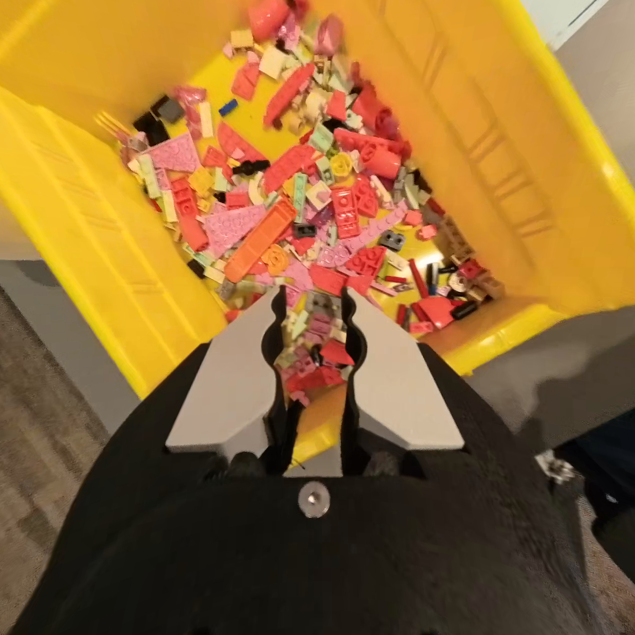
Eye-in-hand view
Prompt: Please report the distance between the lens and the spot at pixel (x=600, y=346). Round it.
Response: roughly 8 inches

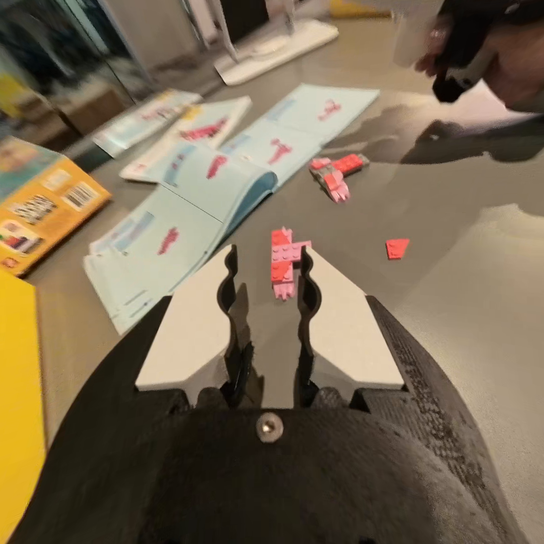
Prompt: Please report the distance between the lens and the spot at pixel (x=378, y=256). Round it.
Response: roughly 7 inches

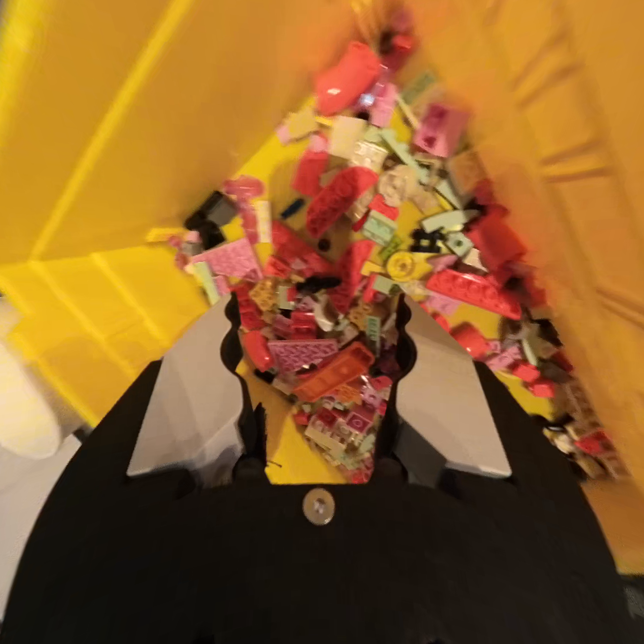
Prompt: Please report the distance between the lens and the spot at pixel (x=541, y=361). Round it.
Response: roughly 6 inches

